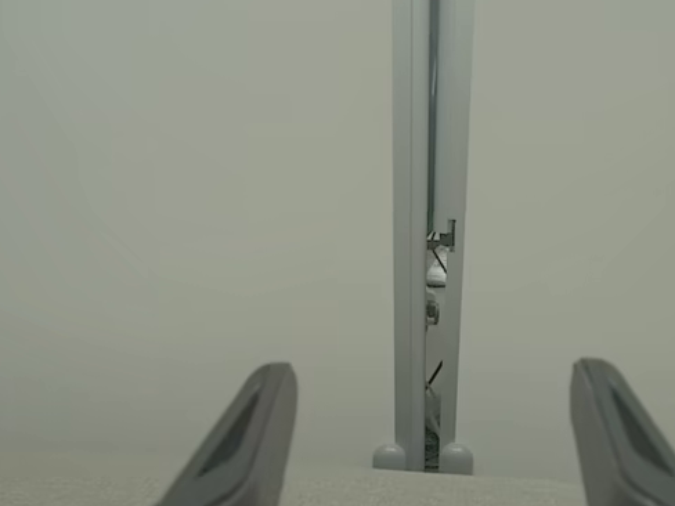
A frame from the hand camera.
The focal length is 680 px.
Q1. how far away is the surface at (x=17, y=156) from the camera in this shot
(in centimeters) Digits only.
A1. 78.8

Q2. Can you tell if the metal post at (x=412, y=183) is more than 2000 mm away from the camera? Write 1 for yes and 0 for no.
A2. 0

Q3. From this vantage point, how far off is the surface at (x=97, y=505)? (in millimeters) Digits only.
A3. 429

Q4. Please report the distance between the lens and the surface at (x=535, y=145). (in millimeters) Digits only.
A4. 674

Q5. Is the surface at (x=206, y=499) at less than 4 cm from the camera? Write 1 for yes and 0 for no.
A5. 0

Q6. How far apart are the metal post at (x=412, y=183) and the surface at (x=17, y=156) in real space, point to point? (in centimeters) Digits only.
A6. 42.4

